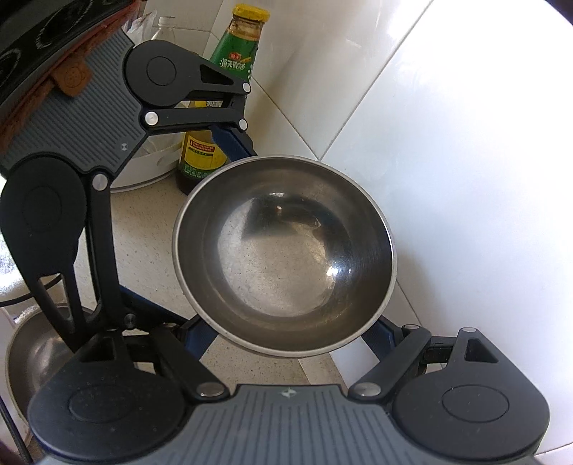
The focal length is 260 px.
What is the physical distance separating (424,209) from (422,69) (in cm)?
13.0

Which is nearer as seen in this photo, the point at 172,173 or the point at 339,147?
the point at 339,147

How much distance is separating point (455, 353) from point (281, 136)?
35.8cm

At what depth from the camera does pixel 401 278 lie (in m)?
0.244

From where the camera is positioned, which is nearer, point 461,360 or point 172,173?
point 461,360

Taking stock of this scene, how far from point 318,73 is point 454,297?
29.0 cm

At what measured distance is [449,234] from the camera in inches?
7.72

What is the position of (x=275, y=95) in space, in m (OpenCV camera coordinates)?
(-0.018, -0.226, 0.352)

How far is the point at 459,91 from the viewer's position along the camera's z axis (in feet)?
0.507

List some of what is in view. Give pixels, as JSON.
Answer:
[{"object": "white container", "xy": [150, 165]}, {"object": "counter", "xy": [143, 235]}]

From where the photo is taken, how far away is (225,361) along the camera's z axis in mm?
229

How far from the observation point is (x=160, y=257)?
287 mm

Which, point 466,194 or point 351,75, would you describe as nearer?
point 466,194

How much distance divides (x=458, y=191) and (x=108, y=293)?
23.5 centimetres

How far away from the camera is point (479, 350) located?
67 millimetres

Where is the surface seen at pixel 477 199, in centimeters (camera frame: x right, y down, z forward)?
(15.0, -3.7, 16.8)

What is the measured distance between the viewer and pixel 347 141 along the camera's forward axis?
26.9cm

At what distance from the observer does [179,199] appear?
347mm
